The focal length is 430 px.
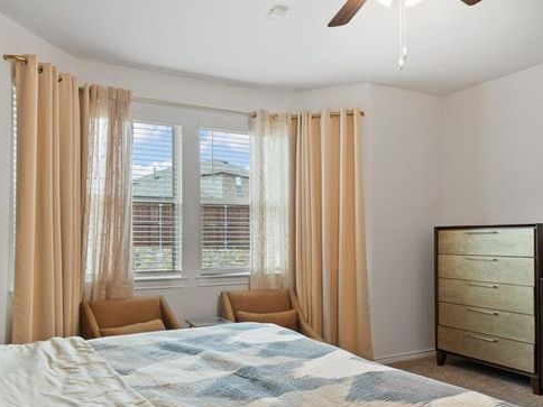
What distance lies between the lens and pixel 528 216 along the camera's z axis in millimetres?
3956

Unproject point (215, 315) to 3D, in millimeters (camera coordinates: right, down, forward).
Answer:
(-501, 1003, 3738)

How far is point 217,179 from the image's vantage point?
3.89m

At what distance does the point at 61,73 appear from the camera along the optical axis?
310 cm

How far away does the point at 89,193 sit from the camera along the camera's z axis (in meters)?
3.15

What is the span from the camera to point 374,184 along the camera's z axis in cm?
415

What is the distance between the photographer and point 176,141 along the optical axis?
374cm

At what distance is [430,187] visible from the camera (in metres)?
4.56

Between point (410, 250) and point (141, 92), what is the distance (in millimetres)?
2876

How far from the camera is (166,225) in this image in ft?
11.9

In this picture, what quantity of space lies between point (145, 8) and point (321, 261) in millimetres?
2452

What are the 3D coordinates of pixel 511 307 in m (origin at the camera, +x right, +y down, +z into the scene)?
(1.86, 0.83, 3.52)

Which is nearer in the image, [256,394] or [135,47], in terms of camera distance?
[256,394]

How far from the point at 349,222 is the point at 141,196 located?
184 cm

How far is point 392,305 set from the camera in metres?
4.17

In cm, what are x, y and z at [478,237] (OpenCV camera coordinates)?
(171, 30, 379)

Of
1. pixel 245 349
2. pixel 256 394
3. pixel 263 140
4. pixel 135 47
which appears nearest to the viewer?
pixel 256 394

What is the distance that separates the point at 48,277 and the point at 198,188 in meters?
1.47

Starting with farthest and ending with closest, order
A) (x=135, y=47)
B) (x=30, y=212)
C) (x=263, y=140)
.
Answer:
(x=263, y=140)
(x=135, y=47)
(x=30, y=212)

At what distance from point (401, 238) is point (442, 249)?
1.24ft

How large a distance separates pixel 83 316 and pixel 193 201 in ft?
4.33

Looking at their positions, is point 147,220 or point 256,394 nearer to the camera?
point 256,394

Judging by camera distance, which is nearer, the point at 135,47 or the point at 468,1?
the point at 468,1
